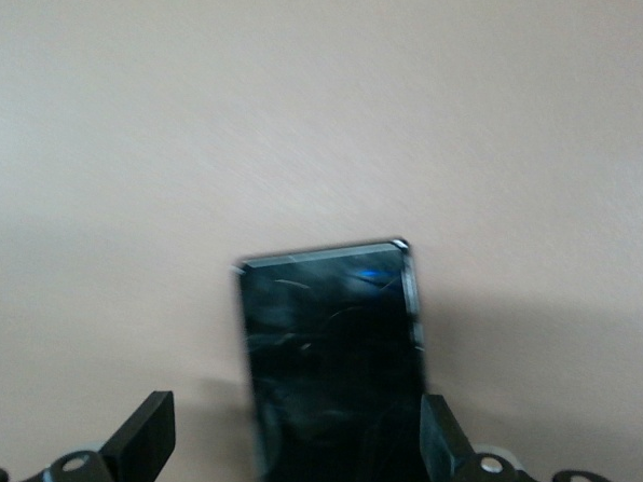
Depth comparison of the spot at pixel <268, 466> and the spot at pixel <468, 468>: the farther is the spot at pixel <268, 466>.
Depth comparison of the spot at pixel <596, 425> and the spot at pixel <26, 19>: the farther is the spot at pixel <26, 19>.
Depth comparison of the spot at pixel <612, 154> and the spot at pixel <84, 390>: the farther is the spot at pixel <84, 390>.
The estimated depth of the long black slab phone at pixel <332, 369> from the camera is 167 millimeters.
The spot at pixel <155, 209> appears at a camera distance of 179 millimeters.
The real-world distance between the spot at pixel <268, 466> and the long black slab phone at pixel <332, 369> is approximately 49 millimeters.
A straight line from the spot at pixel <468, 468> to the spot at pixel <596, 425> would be 91 millimeters long.
